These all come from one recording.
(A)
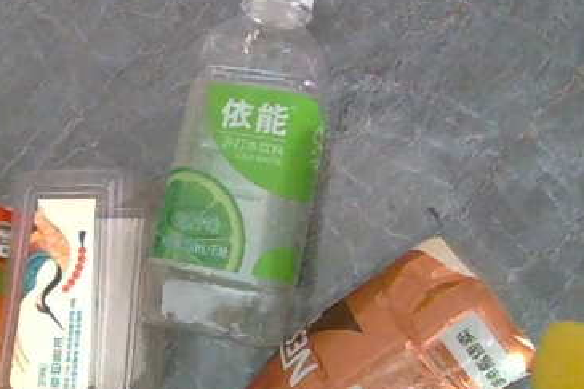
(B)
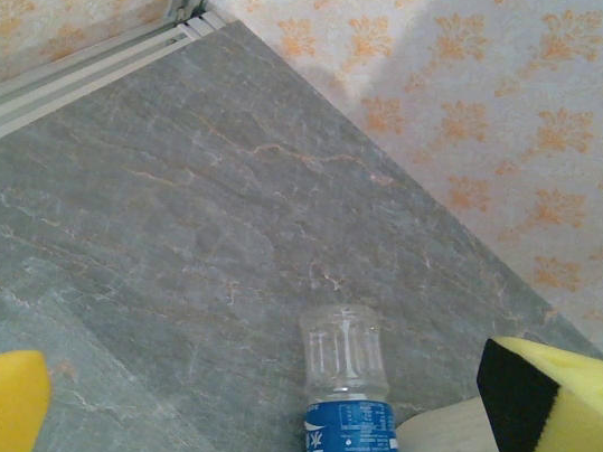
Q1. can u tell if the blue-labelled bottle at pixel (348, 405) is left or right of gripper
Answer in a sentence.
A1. The answer is right.

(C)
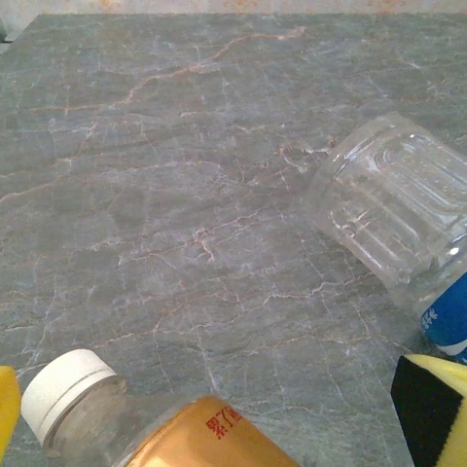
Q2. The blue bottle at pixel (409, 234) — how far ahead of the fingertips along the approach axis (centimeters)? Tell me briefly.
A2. Around 6.7 centimetres to go.

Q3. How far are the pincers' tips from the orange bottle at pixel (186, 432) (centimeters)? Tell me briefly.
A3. Around 1.5 centimetres to the orange bottle at pixel (186, 432).

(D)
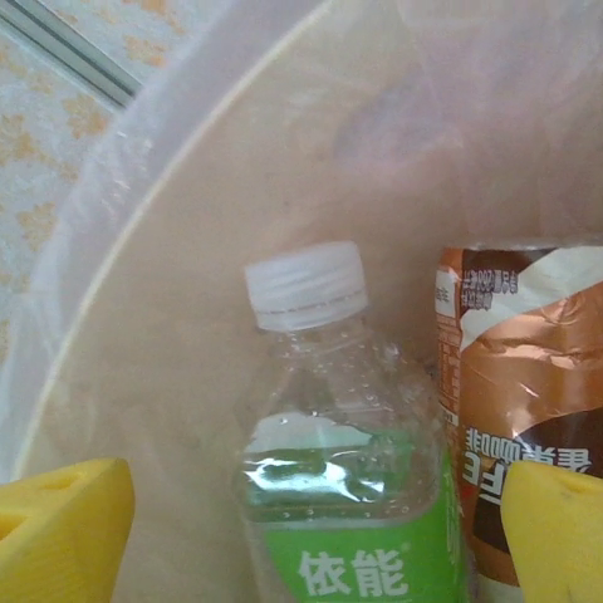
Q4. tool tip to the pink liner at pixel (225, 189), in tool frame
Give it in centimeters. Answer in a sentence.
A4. Travel 2.3 centimetres left, 4.4 centimetres up and 5.0 centimetres forward.

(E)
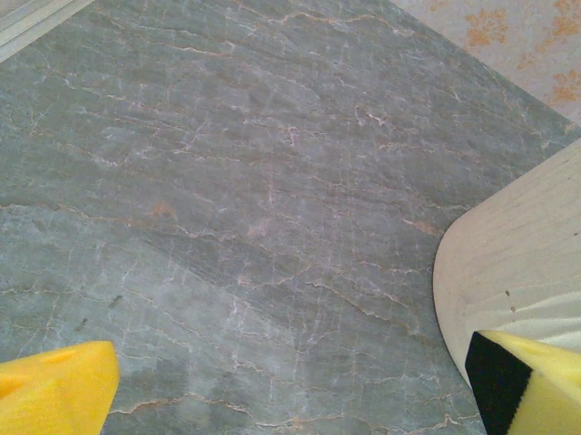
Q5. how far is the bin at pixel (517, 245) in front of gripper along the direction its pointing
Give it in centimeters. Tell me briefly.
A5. The bin at pixel (517, 245): 13.9 centimetres.

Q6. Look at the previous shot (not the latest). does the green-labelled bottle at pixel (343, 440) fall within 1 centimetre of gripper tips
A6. No

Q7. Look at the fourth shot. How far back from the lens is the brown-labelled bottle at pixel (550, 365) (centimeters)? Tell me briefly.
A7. Maybe 12.9 centimetres.

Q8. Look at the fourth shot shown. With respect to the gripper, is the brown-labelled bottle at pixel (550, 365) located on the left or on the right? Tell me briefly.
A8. Easy: right.

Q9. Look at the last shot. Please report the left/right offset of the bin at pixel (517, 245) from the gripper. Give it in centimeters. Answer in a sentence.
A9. I'd say 15.2 centimetres right.

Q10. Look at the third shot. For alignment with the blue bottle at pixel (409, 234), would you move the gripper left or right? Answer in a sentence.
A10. That's right.

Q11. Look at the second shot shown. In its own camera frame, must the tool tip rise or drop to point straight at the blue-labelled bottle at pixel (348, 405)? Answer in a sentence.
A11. I'd say down.

